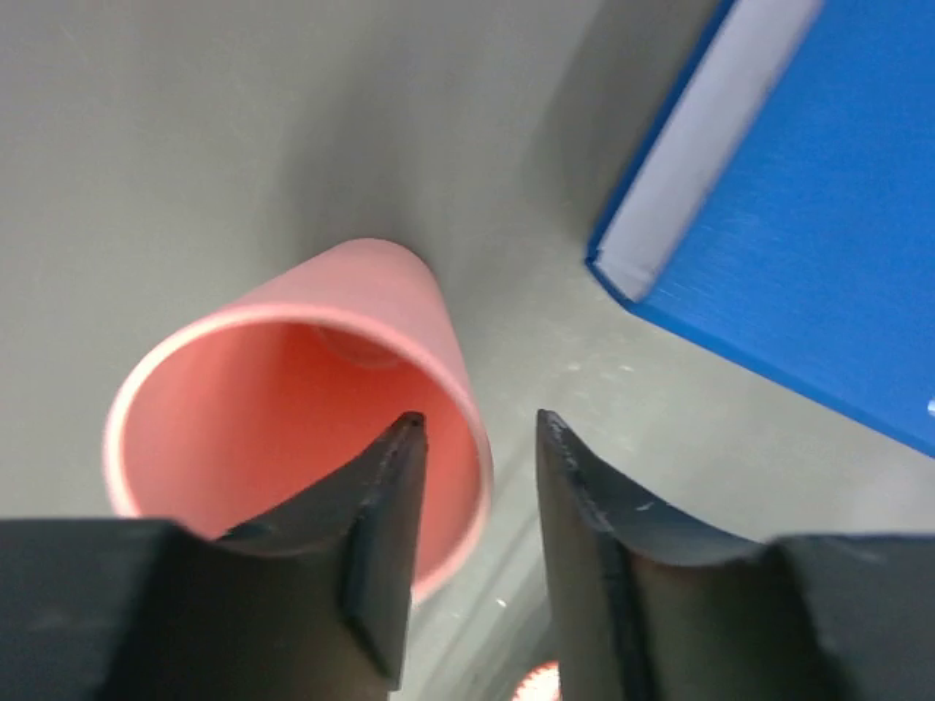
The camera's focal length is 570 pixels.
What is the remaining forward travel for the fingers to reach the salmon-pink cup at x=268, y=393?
3.7 cm from the fingertips.
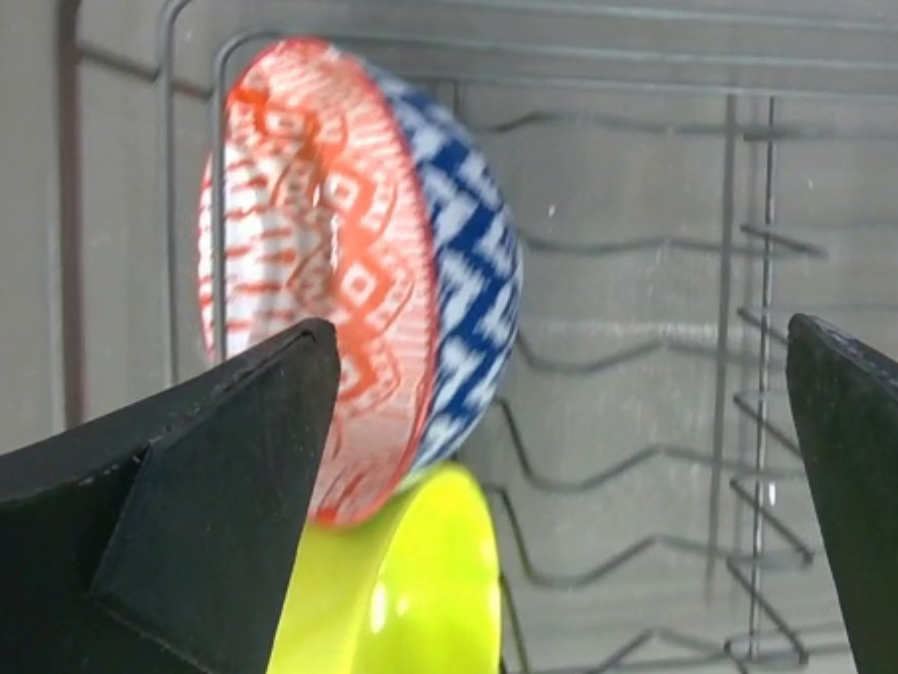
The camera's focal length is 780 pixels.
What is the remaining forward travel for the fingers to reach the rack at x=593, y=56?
14.6 cm from the fingertips.
